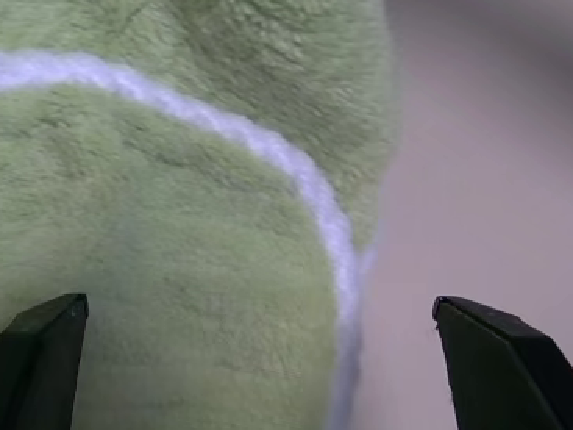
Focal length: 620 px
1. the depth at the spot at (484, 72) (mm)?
273
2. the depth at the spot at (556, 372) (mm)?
93
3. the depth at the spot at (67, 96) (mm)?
176
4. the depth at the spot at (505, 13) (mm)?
296
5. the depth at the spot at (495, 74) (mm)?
274
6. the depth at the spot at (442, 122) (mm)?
253
